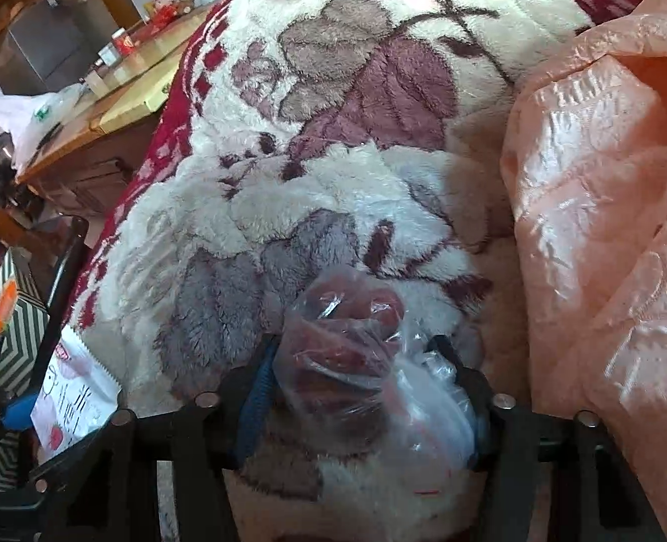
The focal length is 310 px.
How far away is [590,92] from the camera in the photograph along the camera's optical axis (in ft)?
0.27

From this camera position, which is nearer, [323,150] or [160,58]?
[323,150]

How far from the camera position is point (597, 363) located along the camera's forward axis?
0.196 feet

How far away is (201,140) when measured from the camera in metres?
0.24

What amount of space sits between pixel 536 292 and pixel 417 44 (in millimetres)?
158

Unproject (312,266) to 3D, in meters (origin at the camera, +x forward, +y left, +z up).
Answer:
(0.141, 0.010, 0.002)

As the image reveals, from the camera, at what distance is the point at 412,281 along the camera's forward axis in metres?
0.13

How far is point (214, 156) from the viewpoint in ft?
0.73

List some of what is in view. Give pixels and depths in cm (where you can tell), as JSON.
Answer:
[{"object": "blanket", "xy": [357, 92], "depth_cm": 17.8}, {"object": "peach bag", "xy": [632, 217]}, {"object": "clear plastic bag", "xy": [352, 357]}, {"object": "white packet", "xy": [73, 407]}, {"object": "striped box", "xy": [11, 329]}]

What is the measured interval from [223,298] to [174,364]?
0.140ft

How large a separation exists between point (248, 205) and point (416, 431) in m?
0.14

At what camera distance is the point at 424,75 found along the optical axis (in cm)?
15.4

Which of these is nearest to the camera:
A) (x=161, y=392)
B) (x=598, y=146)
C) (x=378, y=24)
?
(x=598, y=146)

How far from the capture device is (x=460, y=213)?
0.15 m

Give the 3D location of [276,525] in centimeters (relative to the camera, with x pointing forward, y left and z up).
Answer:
(9.3, 2.6, -10.5)

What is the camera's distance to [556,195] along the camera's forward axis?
98 mm

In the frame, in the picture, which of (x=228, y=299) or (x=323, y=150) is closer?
(x=228, y=299)

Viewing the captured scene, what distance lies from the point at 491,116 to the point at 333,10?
0.13 m
